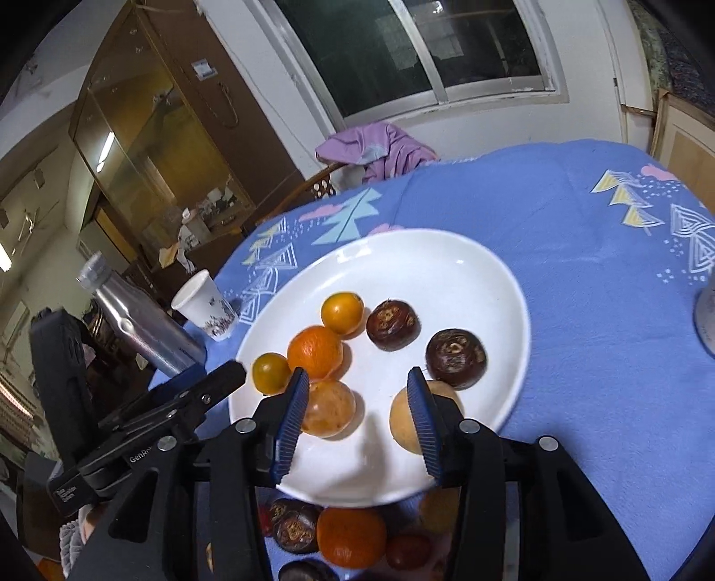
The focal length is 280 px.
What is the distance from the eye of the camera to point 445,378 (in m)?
0.164

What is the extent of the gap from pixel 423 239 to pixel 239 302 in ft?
0.980

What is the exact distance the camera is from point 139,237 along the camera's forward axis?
1419 millimetres

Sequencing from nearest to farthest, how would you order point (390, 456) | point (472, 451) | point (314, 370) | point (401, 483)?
point (472, 451) < point (401, 483) < point (390, 456) < point (314, 370)

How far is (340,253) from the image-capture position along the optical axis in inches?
11.90

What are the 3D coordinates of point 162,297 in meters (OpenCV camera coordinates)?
(-1.304, -0.046, 1.489)

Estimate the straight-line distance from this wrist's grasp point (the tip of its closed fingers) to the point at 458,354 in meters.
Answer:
0.071

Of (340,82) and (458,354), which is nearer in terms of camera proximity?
(458,354)

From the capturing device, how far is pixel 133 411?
0.478 ft

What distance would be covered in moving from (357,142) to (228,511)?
3.540ft

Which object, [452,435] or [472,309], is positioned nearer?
[452,435]

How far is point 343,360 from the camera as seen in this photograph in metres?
0.234

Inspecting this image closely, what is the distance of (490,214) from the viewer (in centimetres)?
28.6

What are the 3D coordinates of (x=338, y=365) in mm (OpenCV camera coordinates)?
(-16, 48, 214)

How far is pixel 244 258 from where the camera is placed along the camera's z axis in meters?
0.515

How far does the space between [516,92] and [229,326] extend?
1.376 meters

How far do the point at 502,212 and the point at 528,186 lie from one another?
0.073m

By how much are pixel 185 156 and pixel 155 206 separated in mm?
491

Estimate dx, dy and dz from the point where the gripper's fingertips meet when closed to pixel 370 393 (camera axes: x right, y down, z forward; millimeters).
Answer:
(7, 30, 72)

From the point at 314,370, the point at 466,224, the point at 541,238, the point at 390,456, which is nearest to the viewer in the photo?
the point at 390,456

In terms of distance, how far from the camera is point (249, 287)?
42.2 cm

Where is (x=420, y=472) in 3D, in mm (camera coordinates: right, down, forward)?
(34, 92, 129)

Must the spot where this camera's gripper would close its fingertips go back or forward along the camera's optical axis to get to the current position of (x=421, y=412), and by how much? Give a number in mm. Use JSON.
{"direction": "back", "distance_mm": 36}

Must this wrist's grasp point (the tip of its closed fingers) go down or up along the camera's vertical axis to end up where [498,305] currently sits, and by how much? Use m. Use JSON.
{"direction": "up", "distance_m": 0.036}

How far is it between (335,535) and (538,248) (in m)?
0.284

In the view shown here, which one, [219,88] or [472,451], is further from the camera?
[219,88]

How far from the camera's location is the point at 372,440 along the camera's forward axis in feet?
0.567
